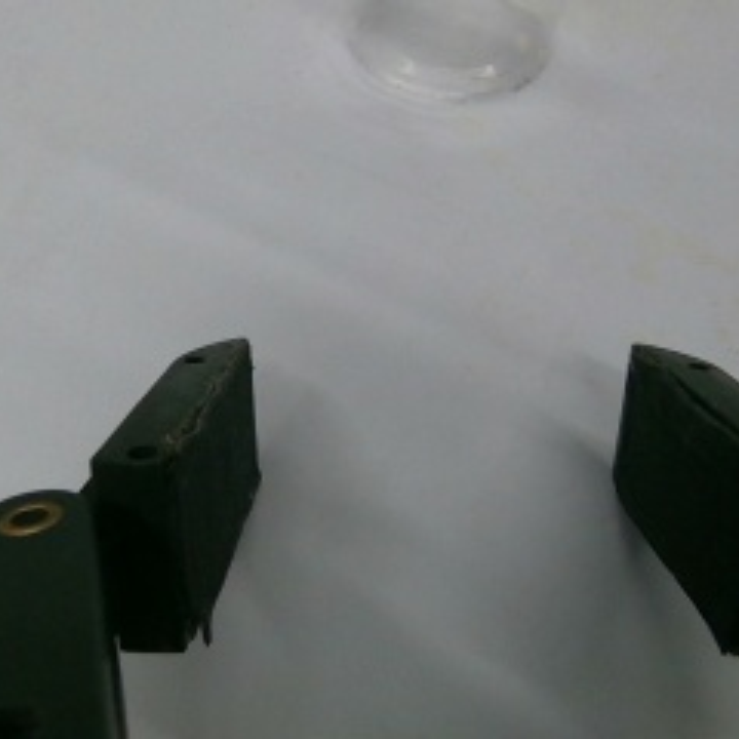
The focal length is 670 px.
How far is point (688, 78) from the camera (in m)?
0.158
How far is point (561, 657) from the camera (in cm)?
9.5
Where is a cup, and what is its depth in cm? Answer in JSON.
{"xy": [448, 38], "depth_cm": 16.3}
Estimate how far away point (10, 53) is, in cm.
15.7
